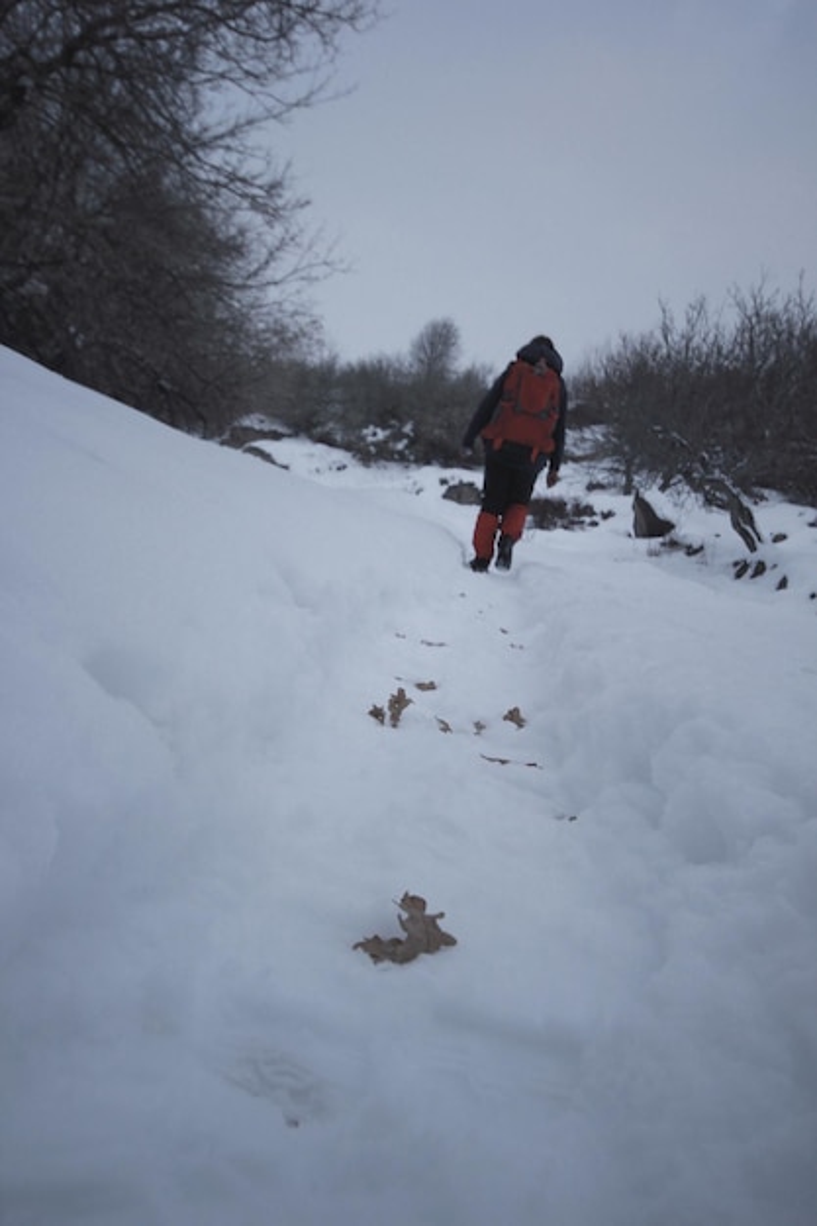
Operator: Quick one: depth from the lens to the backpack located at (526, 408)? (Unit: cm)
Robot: 456 centimetres
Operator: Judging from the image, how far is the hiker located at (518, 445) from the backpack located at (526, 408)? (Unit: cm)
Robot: 26 centimetres
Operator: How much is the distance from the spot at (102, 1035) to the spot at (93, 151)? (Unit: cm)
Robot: 613 centimetres
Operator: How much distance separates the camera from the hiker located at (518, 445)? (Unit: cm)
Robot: 466 centimetres
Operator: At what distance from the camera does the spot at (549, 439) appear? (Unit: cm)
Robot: 465 centimetres
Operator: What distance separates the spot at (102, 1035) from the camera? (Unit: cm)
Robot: 141 centimetres
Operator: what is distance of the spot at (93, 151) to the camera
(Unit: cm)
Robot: 504 centimetres
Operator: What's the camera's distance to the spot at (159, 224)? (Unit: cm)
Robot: 538 centimetres
